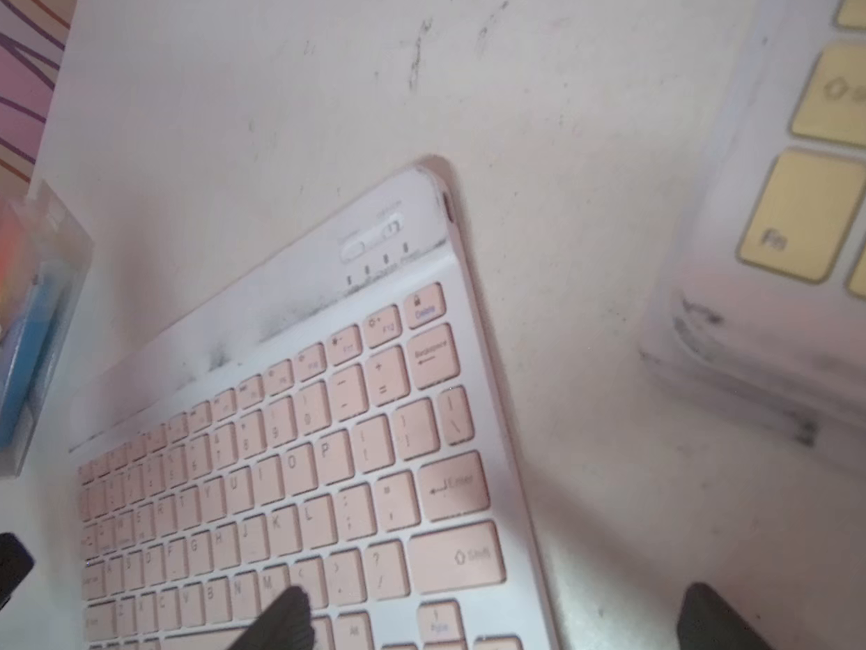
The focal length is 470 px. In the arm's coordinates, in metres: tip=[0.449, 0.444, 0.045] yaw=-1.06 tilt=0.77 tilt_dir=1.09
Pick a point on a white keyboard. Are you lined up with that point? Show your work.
White keyboard: pixel (318, 466)
Where the gripper would land, going straight down: (546, 576)
Gap right in the picture ≈ -0.082 m
Gap up in the picture ≈ 0.022 m
Picture right, in the arm's axes = (cos(yaw), sin(yaw)) = (cos(-1.06), sin(-1.06)) = (0.489, -0.872)
Picture up, in the arm's axes = (-sin(yaw), cos(yaw)) = (0.872, 0.489)
Move = gap right × picture right + gap up × picture up = -0.082 × (0.489, -0.872) + 0.022 × (0.872, 0.489) = (-0.021, 0.082) m
Goal = tip + move = (0.449, 0.444) + (-0.021, 0.082) = (0.428, 0.526) m
Distance to move = √((-0.021)² + 0.082²) = 0.085 m
Lined up (within 0.02 m)? 0.085 ≥ 0.02, so no
